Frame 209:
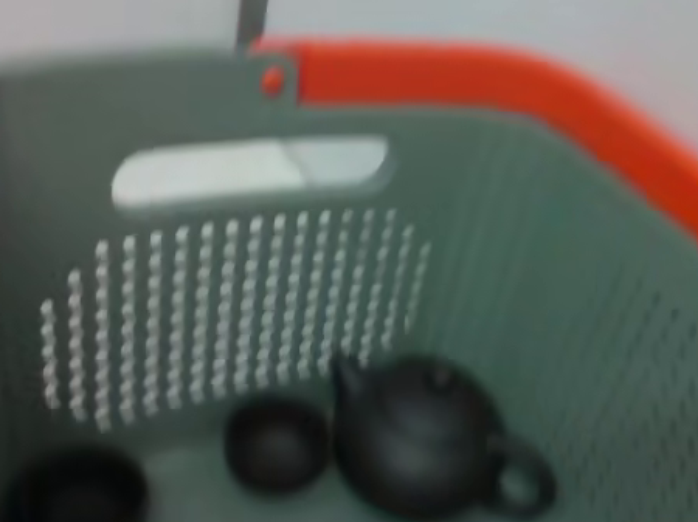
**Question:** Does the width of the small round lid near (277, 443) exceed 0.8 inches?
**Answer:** yep

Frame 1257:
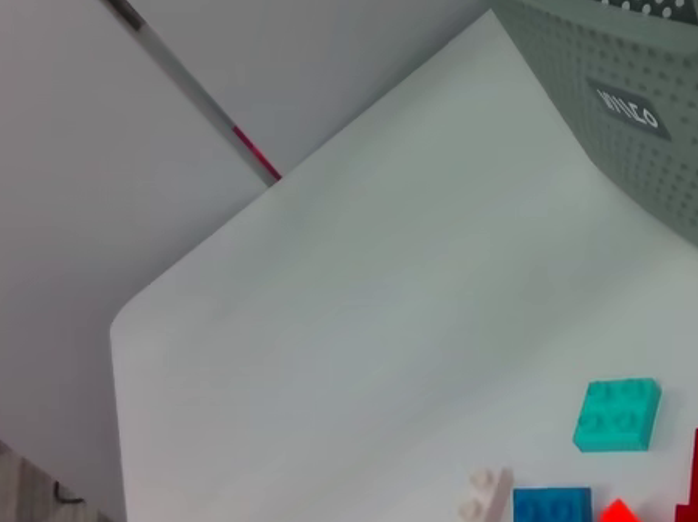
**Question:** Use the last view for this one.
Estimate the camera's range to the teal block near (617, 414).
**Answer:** 15.5 inches

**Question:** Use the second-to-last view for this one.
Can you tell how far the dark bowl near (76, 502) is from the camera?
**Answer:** 15.1 inches

